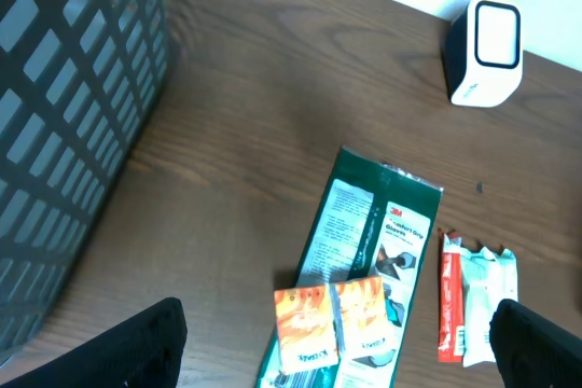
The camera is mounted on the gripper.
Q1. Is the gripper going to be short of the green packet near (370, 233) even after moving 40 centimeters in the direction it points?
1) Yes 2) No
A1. 2) No

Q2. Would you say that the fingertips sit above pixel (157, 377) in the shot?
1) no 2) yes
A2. 2) yes

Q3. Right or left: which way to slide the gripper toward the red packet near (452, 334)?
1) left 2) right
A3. 2) right

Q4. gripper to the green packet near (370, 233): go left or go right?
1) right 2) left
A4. 1) right

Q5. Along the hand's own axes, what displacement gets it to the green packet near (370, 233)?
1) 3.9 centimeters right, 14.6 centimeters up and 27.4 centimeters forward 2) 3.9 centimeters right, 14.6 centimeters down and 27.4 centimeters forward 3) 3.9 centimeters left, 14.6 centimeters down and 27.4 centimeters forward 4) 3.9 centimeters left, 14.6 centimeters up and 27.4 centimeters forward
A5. 2) 3.9 centimeters right, 14.6 centimeters down and 27.4 centimeters forward

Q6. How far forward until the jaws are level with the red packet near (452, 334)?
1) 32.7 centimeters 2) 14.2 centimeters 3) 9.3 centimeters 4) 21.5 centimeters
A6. 4) 21.5 centimeters

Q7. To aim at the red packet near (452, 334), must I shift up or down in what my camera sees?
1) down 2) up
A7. 1) down

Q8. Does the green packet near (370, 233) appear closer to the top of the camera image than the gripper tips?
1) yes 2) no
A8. 1) yes

